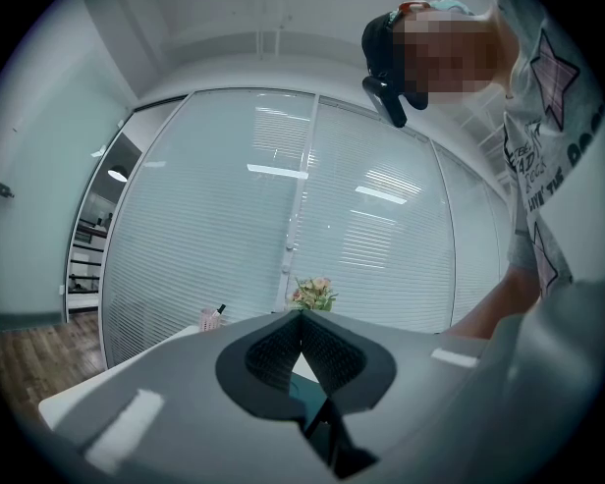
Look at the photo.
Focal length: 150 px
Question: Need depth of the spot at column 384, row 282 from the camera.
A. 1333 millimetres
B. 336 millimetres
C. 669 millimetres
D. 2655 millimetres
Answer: C. 669 millimetres

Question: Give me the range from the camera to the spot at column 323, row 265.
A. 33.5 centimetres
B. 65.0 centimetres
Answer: B. 65.0 centimetres

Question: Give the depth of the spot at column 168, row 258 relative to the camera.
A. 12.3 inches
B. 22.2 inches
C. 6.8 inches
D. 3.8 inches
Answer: B. 22.2 inches

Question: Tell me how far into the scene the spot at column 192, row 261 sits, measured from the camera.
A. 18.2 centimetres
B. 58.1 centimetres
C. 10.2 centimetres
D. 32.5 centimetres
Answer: B. 58.1 centimetres

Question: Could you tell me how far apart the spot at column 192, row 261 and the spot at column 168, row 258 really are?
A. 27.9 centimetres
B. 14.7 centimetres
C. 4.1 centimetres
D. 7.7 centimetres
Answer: B. 14.7 centimetres

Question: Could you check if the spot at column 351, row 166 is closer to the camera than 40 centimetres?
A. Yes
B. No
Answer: B. No

